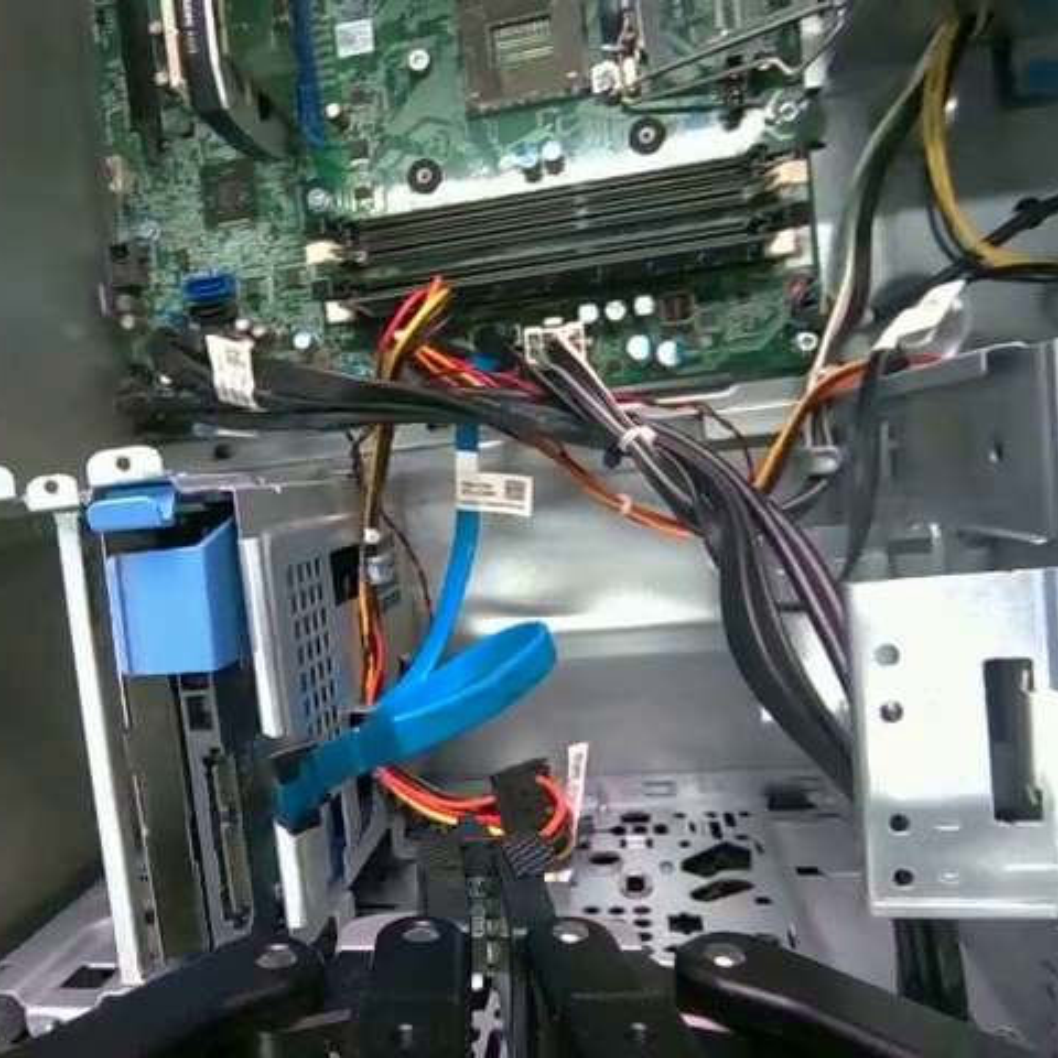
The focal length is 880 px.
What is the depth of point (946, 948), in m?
0.168
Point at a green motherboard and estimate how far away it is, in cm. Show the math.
Pixel: (477, 144)
Edges: (113, 192), (810, 192)
Apparent span = 810 - 113 = 697 px
Real span ≈ 24.1 cm
Distance from the camera = focal length * real span / apparent span = 880 * 24.1 / 697 = 30.4 cm
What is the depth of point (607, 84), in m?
0.284
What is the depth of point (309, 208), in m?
0.308
